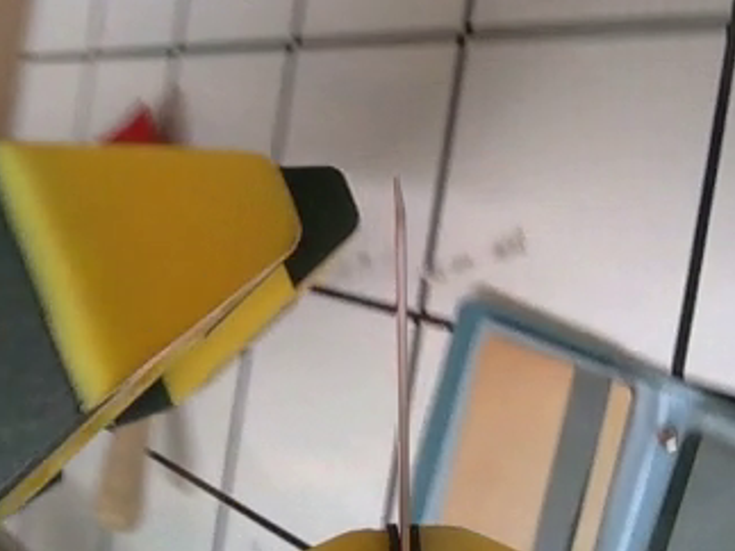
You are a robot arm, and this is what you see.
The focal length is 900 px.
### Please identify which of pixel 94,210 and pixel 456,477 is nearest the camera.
Pixel 94,210

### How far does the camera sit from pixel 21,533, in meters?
0.55 m

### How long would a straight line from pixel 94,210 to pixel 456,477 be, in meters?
0.21 m

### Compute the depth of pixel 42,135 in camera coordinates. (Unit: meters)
0.58 m

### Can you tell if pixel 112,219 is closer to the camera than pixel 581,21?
Yes

